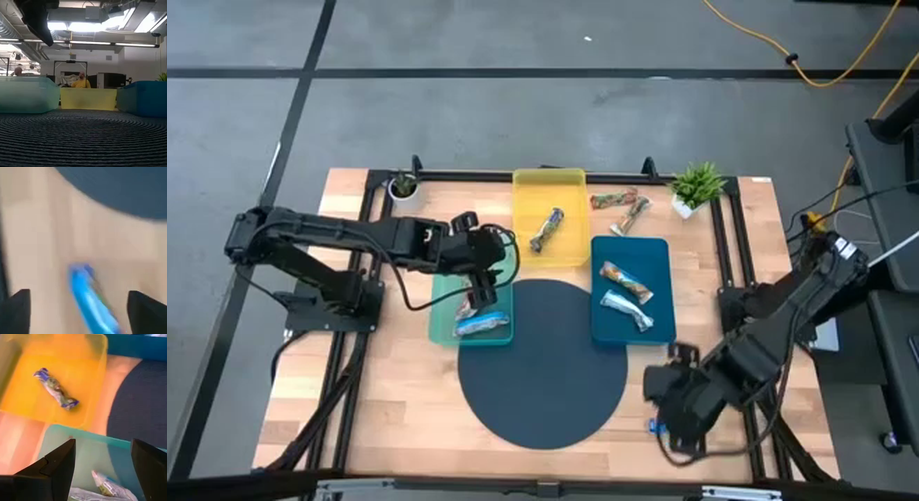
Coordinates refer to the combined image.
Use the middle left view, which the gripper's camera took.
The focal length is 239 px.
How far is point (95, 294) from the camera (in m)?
0.284
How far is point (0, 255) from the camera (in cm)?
32.5
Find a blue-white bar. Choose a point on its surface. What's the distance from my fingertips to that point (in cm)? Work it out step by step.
Where the fingertips would meet: at (83, 297), depth ≈ 10.9 cm
Blue-white bar: at (99, 313), depth ≈ 27.8 cm
Ahead = object depth − fingertip depth = 27.8 − 10.9 = 16.9 cm
Right of the fingertips ≈ 3.5 cm
Down from the fingertips ≈ 4.8 cm
Total distance = √(ahead² + right² + down²) = √(16.9² + 3.5² + 4.8²) = 17.9 cm
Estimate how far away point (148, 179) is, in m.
0.265
